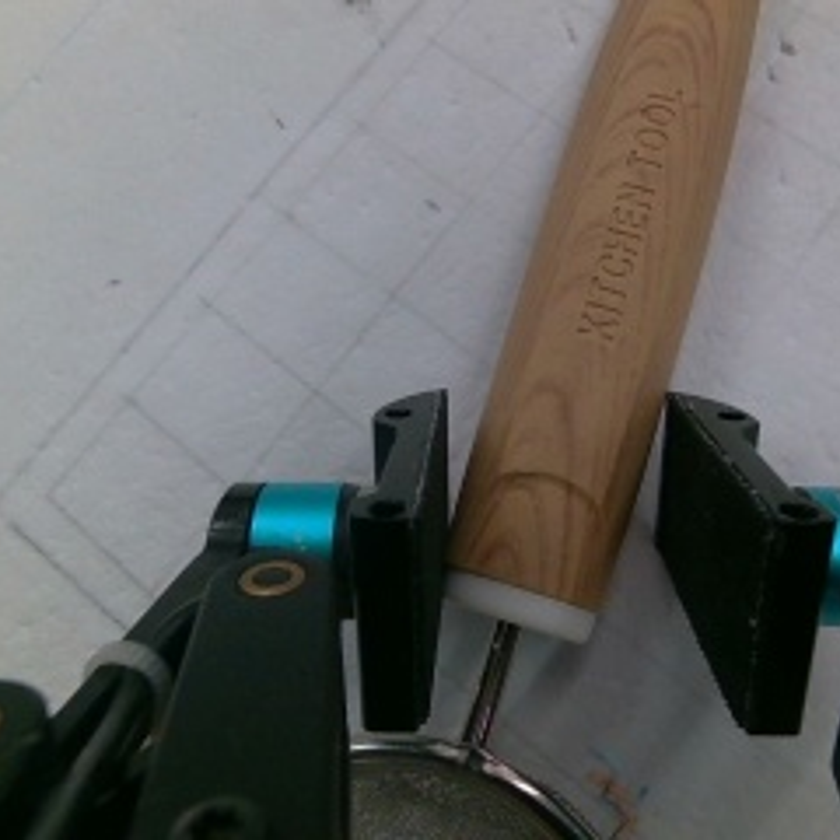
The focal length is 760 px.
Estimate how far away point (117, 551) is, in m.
0.12
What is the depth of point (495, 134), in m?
0.13
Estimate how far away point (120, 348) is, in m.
0.12
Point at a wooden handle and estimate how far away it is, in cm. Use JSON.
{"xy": [561, 446], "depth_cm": 9.3}
